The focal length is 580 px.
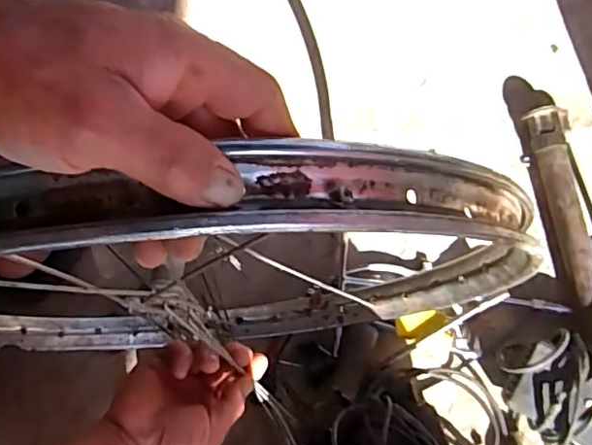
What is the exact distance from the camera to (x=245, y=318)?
2.264ft

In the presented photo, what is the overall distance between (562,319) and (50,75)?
0.71 metres

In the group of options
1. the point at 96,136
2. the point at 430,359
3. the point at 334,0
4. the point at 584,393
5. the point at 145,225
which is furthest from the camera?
the point at 334,0

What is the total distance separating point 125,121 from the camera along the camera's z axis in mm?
183

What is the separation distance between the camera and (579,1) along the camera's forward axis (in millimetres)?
851

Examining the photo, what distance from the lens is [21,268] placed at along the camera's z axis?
2.185ft

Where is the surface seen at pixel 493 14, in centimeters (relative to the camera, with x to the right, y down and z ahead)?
(27.4, -29.3, 83.3)

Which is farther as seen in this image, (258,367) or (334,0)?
(334,0)

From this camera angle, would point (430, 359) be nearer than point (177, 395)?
No

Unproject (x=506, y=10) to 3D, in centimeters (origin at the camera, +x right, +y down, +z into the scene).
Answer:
(29.2, -29.9, 83.5)

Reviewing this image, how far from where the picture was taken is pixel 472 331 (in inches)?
29.07

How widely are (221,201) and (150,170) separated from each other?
31 millimetres

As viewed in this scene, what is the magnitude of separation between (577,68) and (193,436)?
705 mm

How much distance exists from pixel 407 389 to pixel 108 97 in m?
0.57

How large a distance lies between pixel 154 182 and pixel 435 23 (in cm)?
72.3

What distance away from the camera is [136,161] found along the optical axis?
190mm

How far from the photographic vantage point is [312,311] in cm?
67.6

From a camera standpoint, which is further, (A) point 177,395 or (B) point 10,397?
(B) point 10,397

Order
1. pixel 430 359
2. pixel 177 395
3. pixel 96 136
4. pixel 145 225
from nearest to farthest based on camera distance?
1. pixel 96 136
2. pixel 145 225
3. pixel 177 395
4. pixel 430 359

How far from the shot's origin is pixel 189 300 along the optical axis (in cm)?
44.0

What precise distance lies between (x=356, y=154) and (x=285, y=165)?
0.03 meters

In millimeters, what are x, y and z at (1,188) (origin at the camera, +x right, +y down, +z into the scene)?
(-116, -13, 219)

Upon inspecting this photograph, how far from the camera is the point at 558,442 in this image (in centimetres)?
65.4
